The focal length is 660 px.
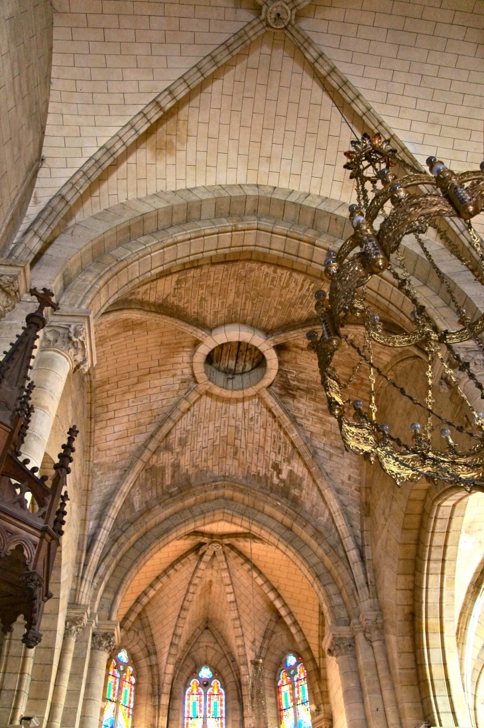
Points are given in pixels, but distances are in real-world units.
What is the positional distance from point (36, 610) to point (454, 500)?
21.3 feet

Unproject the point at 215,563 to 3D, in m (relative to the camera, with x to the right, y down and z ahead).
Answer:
(-0.60, 4.47, 14.71)

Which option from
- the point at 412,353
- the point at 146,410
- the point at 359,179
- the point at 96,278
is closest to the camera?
the point at 359,179

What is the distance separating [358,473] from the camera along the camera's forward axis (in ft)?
37.6

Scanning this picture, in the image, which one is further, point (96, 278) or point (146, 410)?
point (146, 410)

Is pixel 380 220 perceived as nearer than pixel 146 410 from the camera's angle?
Yes

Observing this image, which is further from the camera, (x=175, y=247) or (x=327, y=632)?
(x=327, y=632)

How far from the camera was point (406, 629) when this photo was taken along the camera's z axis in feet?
32.3

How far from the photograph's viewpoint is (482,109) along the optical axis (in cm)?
838

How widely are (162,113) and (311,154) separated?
209 centimetres

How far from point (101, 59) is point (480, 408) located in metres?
6.18

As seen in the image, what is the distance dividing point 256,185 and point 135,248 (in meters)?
2.02

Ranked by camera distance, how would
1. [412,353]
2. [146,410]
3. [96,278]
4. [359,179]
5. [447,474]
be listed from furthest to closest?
1. [146,410]
2. [412,353]
3. [96,278]
4. [359,179]
5. [447,474]

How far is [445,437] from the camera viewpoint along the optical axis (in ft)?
15.9

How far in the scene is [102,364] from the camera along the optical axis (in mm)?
10523

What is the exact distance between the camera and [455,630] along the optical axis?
995 centimetres

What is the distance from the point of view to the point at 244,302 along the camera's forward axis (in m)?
10.6

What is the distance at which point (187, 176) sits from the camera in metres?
8.90

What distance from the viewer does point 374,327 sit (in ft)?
16.3

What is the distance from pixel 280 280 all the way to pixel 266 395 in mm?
2233

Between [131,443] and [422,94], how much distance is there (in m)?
7.02

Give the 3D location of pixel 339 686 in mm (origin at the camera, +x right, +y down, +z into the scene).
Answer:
(1578, 5239, 10648)

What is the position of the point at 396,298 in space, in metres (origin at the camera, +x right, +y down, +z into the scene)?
(1.98, -0.84, 8.37)
